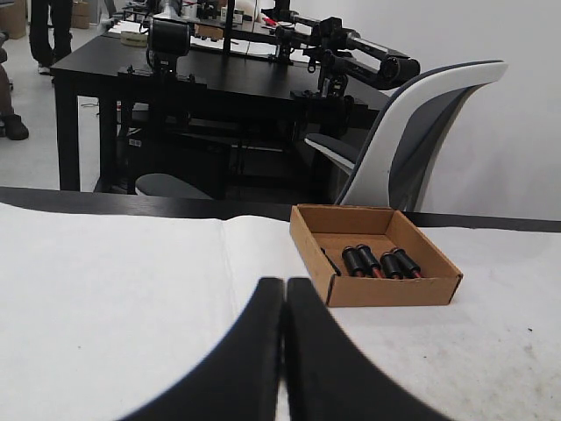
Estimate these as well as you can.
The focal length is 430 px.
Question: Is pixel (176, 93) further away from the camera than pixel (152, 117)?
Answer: no

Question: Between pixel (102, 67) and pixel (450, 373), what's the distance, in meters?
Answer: 1.17 metres

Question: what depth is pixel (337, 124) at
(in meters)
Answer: 1.39 metres

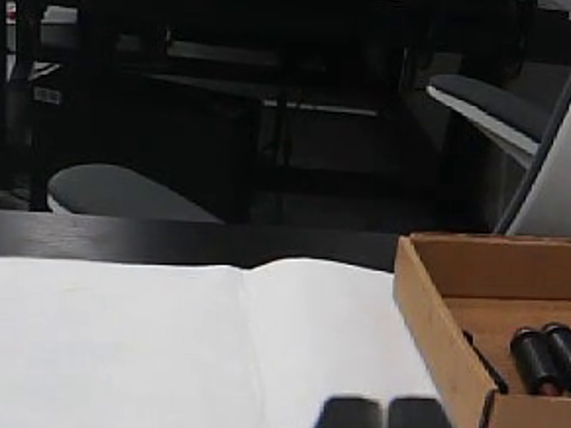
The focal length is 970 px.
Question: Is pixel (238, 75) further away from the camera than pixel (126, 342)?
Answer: yes

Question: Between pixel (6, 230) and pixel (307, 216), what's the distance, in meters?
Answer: 1.51 metres

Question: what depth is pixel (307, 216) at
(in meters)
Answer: 2.08 metres

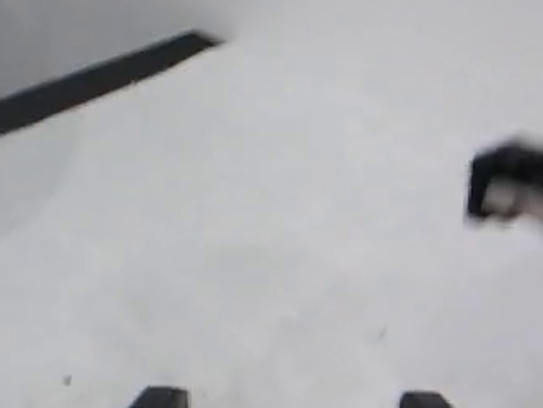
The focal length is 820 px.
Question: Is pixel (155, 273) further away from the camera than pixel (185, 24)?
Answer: no

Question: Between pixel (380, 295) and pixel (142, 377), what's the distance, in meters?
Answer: 0.19 metres

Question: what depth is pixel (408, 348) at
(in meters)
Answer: 0.54 metres

